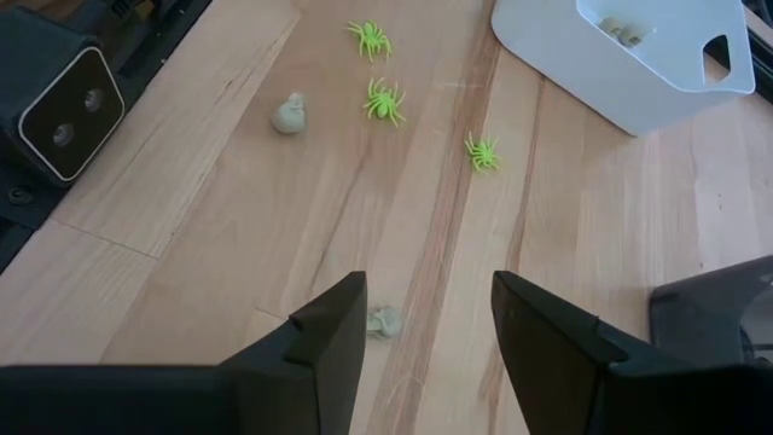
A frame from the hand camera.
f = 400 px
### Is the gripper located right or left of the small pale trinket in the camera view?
Right

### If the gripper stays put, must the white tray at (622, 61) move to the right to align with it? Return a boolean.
False

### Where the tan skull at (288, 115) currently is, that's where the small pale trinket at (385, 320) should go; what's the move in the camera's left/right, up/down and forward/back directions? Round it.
Left: 5 cm, up: 11 cm, forward: 0 cm

